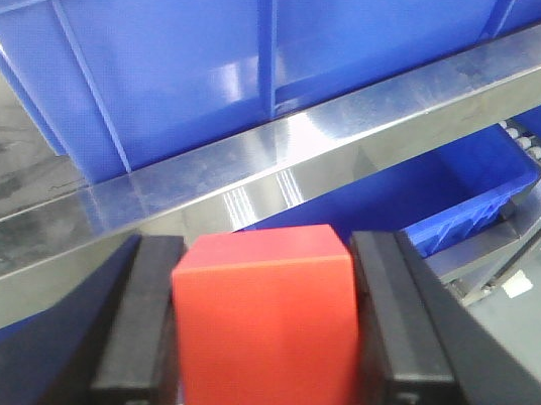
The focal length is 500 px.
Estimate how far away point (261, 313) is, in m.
0.096
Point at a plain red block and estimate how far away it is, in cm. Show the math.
Position in the image: (264, 298)
Endpoints: (178, 327), (356, 313)
Apparent size = √((356 - 178)² + (327 - 313)²) = 179 px
Actual size ≈ 3.4 cm
Depth = focal length · actual size / apparent size = 500 · 3.4 / 179 = 9.5 cm
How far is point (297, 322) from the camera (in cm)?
9.7
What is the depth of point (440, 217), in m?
0.706
